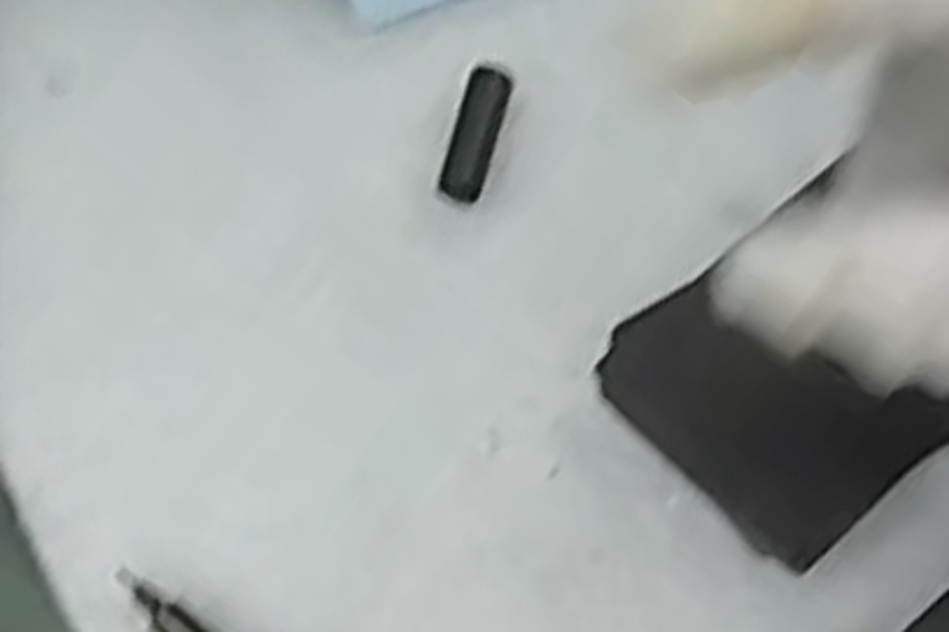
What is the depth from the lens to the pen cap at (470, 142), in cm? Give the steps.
Edge pixels: (496, 65), (455, 202)
Real size across the view ≈ 3.1 cm
Size in pixels = √((496 - 455)² + (202 - 65)²) = 143 px
Focal length ≈ 1540 px
Depth = focal length · real size / size in pixels = 1540 · 3.1 / 143 = 33.4 cm
